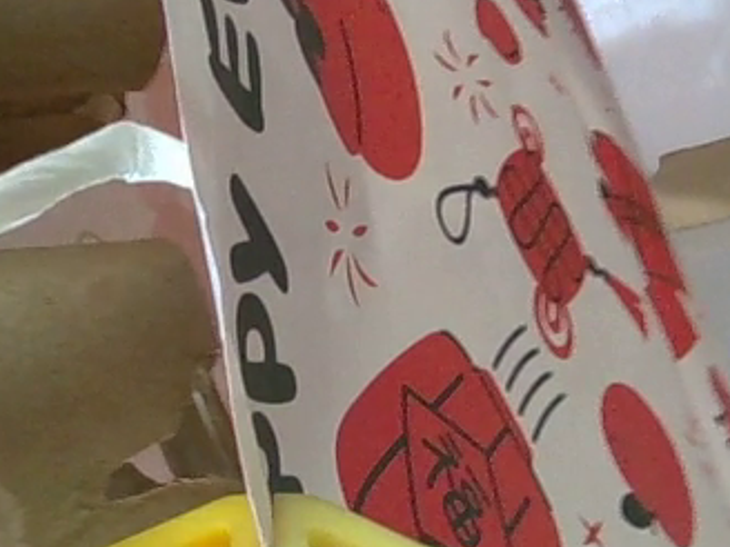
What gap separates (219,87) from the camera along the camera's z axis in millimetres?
100

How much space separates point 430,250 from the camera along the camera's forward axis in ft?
0.485

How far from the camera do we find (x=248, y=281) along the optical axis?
3.70 inches

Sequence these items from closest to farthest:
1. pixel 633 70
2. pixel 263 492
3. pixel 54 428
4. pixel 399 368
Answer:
pixel 263 492 < pixel 54 428 < pixel 399 368 < pixel 633 70

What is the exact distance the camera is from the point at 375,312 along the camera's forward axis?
126 mm

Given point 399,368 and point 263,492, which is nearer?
point 263,492

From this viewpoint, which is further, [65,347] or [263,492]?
[65,347]

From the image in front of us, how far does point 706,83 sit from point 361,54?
0.338 m

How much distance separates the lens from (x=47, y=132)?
149 mm

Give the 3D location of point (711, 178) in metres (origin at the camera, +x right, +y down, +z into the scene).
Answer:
(0.152, -0.042, 0.406)

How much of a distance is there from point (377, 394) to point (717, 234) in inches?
13.67

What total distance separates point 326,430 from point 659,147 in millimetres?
364

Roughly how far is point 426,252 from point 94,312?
0.186 ft

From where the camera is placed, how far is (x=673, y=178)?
15.96 inches

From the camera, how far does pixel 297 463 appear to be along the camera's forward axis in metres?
0.095

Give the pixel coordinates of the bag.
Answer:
(441, 145)

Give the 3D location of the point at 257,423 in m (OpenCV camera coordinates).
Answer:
(-0.011, 0.015, 0.087)

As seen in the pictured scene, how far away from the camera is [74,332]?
112 mm
